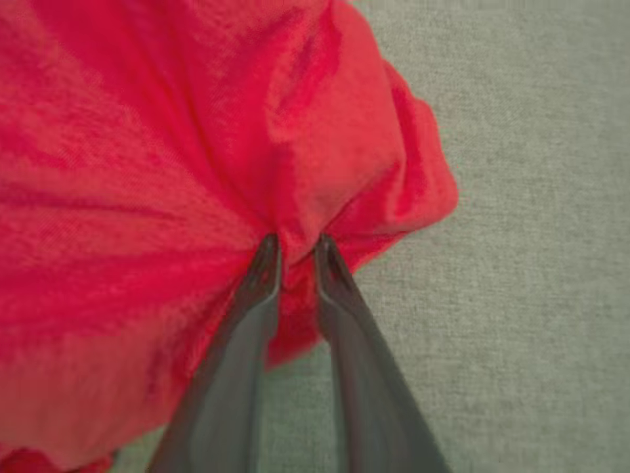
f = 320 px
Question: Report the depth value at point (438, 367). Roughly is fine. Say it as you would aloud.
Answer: Ten centimetres.

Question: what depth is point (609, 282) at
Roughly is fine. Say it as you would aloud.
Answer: Twelve centimetres.

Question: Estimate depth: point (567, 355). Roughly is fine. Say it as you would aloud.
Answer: Eleven centimetres.

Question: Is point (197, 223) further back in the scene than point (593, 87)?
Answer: No.

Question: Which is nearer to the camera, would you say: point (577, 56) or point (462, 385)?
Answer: Point (462, 385).

